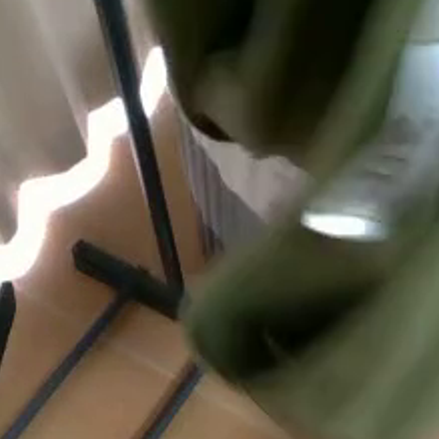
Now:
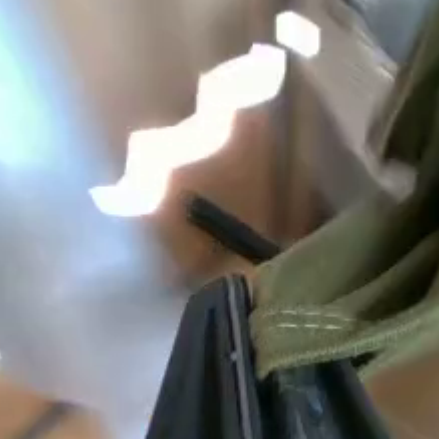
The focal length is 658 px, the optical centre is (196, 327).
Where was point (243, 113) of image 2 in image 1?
[118, 144]
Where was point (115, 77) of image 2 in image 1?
out of view
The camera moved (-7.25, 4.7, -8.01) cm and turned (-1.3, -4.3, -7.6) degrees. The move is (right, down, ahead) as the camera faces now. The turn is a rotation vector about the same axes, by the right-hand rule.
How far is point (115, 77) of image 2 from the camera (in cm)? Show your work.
Same point in image 1: out of view, so can't triangulate
Estimated depth ≈ 84.0 cm
